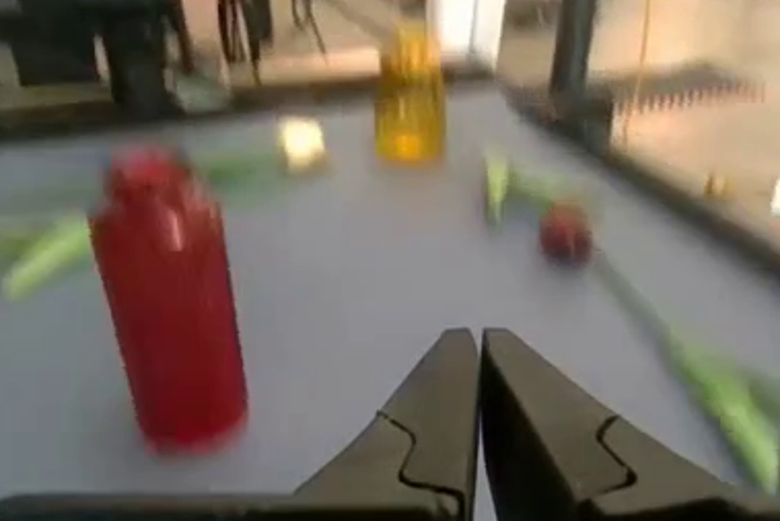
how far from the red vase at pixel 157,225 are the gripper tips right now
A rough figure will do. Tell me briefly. The distance from the fingertips to the red vase at pixel 157,225 is 18 centimeters.
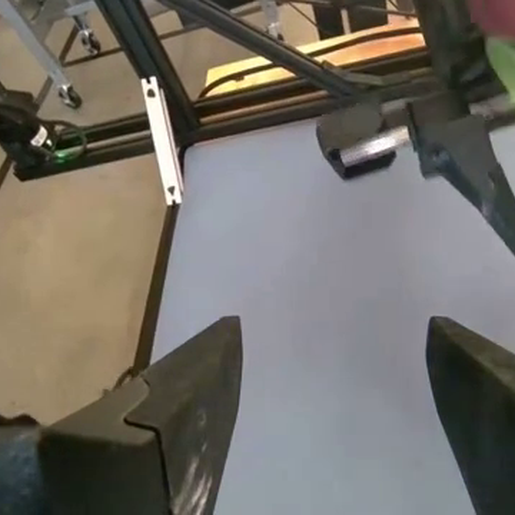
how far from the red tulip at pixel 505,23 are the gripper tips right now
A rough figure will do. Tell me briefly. The distance from the fingertips to the red tulip at pixel 505,23 is 16 centimeters.
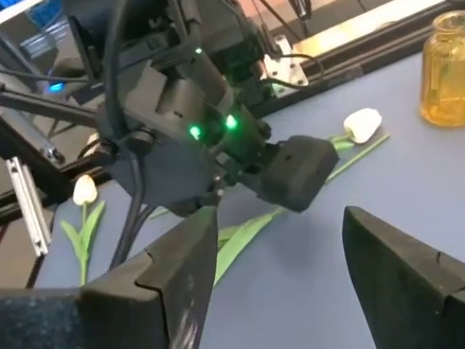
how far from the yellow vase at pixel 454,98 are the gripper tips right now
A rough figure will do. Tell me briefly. The distance from the fingertips to the yellow vase at pixel 454,98 is 33 centimeters.
